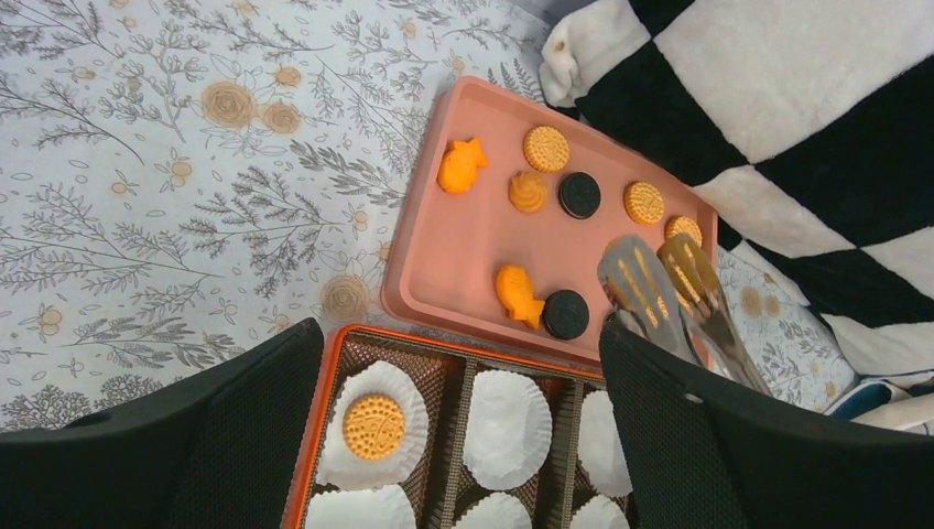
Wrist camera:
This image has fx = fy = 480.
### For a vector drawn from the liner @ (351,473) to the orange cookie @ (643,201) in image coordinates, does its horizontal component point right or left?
Right

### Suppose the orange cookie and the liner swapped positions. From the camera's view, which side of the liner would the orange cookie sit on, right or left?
Left

